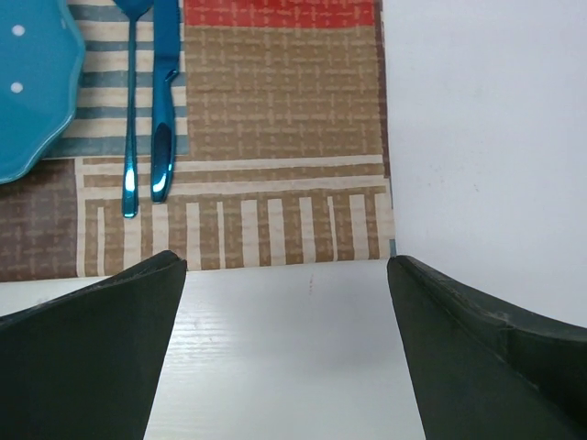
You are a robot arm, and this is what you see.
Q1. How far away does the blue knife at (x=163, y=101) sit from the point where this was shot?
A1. Relative to the camera, the blue knife at (x=163, y=101) sits at a depth of 10.8 in.

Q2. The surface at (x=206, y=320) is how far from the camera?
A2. Seen from the camera, the surface at (x=206, y=320) lies at a depth of 10.9 in.

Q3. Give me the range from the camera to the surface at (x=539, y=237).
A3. Measured from the camera, the surface at (x=539, y=237) is 12.5 in away.

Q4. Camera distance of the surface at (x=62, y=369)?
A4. The surface at (x=62, y=369) appears at a camera distance of 2.8 in.

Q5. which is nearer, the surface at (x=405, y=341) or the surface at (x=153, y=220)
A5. In this photo, of the surface at (x=405, y=341) and the surface at (x=153, y=220), the one closer to the camera is the surface at (x=405, y=341).

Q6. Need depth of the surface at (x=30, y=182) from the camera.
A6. The z-distance from the camera to the surface at (x=30, y=182) is 10.3 in.

